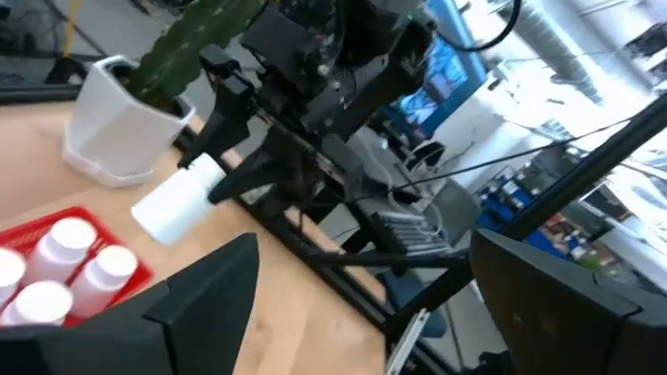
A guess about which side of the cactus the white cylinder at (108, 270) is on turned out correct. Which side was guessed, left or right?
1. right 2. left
2. left
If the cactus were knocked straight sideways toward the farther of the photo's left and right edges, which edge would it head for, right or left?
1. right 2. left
1. right
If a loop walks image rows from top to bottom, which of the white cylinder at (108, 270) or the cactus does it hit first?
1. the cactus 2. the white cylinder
1. the cactus
